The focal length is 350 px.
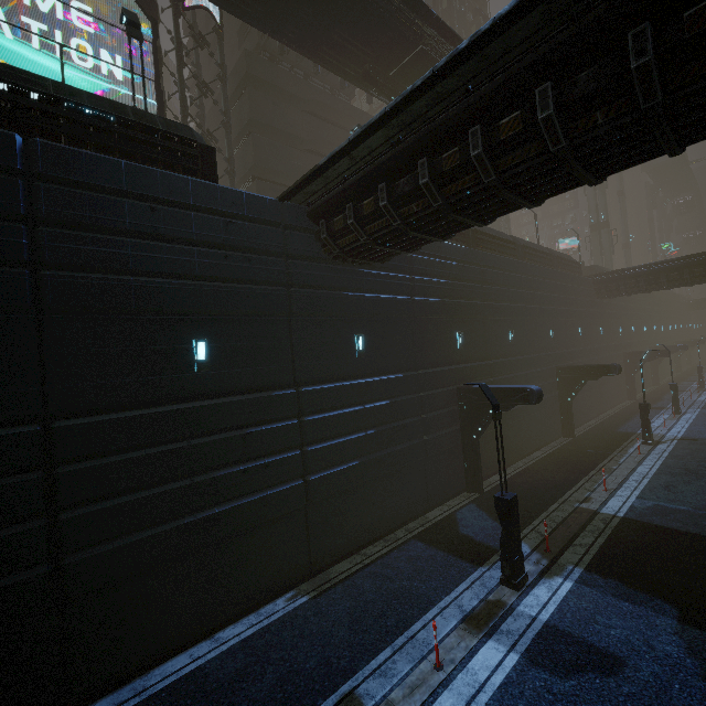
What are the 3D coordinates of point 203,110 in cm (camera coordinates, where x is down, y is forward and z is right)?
(-1745, 2544, -1077)

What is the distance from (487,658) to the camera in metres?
7.63

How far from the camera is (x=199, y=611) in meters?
8.98

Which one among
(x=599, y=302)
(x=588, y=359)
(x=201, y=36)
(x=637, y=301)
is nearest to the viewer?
(x=201, y=36)

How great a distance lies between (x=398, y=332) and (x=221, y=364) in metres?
7.45

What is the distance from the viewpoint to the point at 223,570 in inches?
372

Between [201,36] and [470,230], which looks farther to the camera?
[201,36]

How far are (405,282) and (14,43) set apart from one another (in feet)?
64.8

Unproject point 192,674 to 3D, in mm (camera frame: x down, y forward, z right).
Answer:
(7174, 7875, -3581)

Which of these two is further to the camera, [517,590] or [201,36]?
[201,36]

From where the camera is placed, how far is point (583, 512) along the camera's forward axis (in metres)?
13.6

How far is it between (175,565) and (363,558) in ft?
19.3

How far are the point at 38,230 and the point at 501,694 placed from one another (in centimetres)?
1314

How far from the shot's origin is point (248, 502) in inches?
386

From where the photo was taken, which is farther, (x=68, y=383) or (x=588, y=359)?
(x=588, y=359)

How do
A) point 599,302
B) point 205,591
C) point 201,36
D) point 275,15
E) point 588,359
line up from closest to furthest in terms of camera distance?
point 205,591 < point 275,15 < point 201,36 < point 588,359 < point 599,302

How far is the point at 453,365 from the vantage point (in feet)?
56.3

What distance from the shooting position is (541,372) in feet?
75.2

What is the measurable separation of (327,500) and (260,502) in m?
2.54

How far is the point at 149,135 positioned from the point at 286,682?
13591mm

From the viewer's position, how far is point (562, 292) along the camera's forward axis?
26.3m

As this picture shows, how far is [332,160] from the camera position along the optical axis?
9570 mm

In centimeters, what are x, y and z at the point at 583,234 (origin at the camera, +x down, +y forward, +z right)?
(-2223, 6619, 4313)
